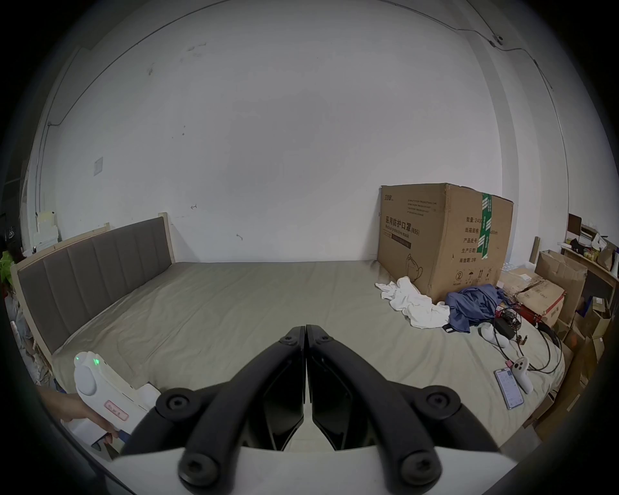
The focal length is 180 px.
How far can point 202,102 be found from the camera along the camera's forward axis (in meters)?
0.87

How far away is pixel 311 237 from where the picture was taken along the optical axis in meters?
1.16

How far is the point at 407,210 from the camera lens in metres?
0.78

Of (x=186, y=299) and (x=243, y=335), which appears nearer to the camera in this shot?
(x=243, y=335)

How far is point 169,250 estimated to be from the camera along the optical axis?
3.641 feet

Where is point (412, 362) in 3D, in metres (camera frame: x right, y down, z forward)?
(0.283, 0.314, 0.390)

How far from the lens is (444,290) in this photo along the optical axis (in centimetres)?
60.2

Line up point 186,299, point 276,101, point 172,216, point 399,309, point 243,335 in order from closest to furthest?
point 243,335 < point 399,309 < point 186,299 < point 276,101 < point 172,216

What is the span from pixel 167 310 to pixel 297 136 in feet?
3.73

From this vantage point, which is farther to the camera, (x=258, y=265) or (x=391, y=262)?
(x=258, y=265)

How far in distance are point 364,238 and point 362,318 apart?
666 mm

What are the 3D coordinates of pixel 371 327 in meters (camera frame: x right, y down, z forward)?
(0.207, 0.265, 0.556)

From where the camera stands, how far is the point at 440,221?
0.55 meters

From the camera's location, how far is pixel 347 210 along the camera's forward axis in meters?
1.12

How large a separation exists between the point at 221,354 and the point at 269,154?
1045 mm

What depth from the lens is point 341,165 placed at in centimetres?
103.5

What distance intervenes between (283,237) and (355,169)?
620 mm

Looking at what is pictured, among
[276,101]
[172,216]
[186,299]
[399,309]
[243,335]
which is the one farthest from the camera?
[172,216]

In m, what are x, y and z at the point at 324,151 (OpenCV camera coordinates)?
(0.090, -0.583, 1.009)

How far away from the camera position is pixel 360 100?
0.90 metres

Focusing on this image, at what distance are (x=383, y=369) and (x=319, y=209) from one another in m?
0.92

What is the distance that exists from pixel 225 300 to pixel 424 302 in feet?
2.63

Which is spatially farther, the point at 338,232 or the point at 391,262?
the point at 338,232
